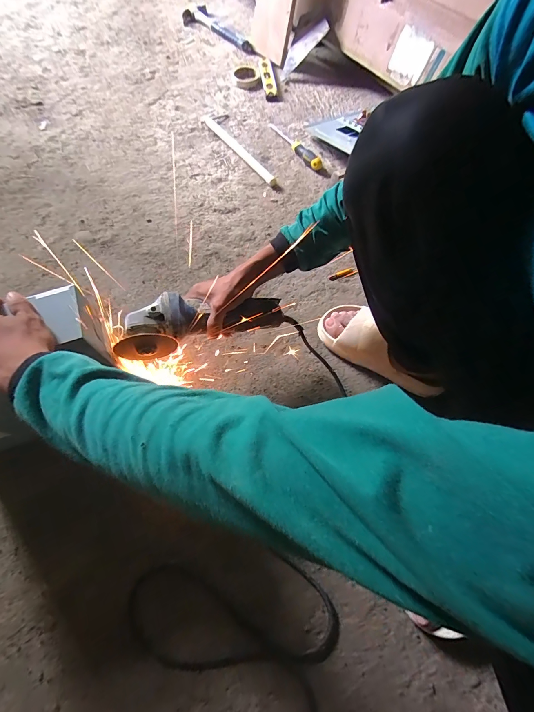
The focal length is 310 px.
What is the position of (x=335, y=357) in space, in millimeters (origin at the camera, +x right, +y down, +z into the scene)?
(137, 4, 631)

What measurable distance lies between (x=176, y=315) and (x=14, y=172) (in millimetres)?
757

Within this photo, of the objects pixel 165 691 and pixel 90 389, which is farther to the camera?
pixel 165 691

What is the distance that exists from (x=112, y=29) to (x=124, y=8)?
109 mm

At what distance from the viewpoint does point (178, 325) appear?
472 mm

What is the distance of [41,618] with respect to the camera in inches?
17.57

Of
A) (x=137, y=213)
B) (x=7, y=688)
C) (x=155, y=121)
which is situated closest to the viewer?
(x=7, y=688)

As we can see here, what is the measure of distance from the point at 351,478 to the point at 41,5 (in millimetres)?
1893

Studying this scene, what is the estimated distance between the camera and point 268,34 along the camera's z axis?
3.165ft

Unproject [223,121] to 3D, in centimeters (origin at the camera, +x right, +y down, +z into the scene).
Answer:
(-12.8, -68.5, 91.7)

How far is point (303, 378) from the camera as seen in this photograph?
2.006 ft

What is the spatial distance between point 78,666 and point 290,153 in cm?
111.4

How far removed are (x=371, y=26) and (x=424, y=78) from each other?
0.21m

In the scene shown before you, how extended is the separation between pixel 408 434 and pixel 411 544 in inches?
1.65

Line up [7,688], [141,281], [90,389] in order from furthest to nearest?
[141,281], [7,688], [90,389]

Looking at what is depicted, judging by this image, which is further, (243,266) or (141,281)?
(141,281)

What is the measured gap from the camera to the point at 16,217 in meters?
0.76

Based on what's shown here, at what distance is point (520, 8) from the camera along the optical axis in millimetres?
211

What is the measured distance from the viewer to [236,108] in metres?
0.95

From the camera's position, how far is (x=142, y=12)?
3.716 ft

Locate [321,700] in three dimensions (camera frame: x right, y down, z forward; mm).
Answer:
(73, 459, 419)

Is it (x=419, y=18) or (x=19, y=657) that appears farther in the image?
(x=419, y=18)

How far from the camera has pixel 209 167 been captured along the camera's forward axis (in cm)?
84.8
